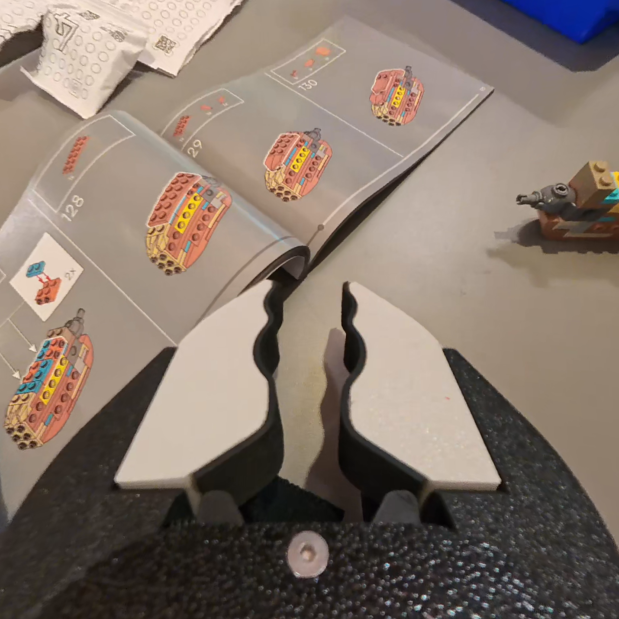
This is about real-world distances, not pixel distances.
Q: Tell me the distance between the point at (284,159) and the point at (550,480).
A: About 7.1 inches.
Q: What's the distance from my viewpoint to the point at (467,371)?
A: Roughly 3.4 inches.
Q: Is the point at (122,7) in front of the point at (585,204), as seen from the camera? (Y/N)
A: N
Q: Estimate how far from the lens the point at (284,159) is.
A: It's roughly 7.6 inches from the lens.
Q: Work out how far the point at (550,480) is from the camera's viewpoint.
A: 2.4 inches, roughly.
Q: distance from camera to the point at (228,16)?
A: The camera is 10.8 inches from the point at (228,16).
